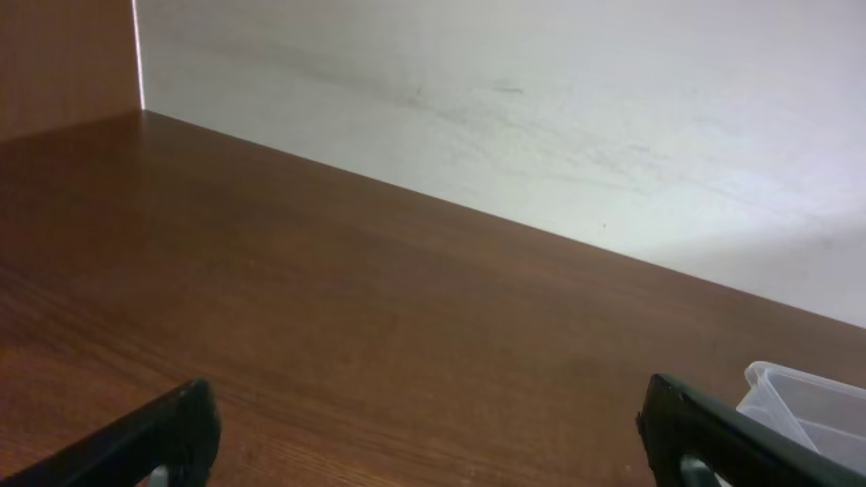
The distance separating the container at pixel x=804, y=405 from the fingertips is 316 mm.
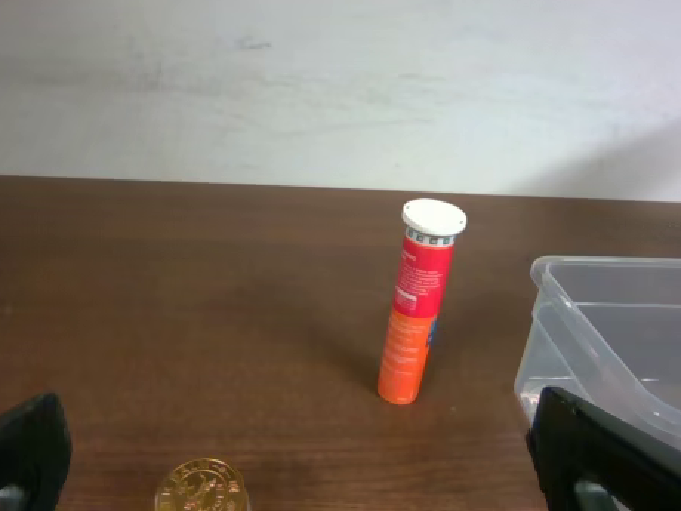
The distance separating the small gold-capped jar from the fingertips is 199 mm.
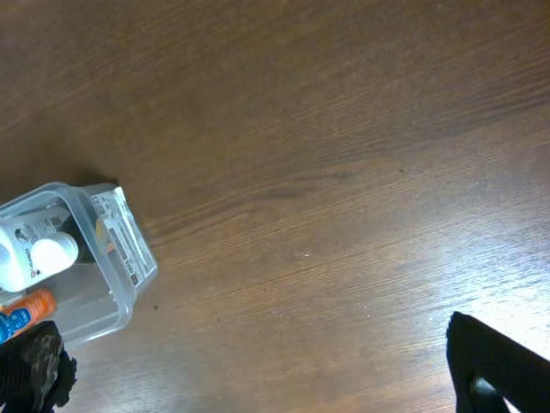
The distance separating the container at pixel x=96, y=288 from the fingertips is 370 mm.
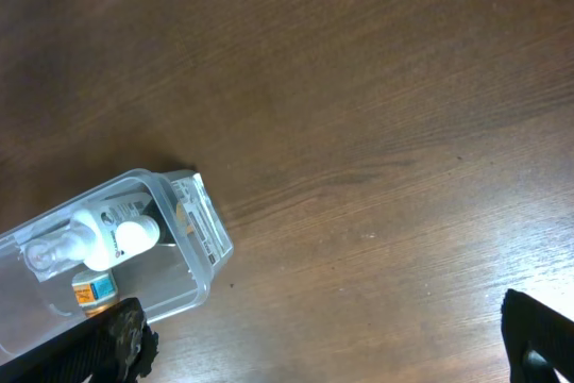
The distance separating the white bottle from the fingertips is 283 mm.
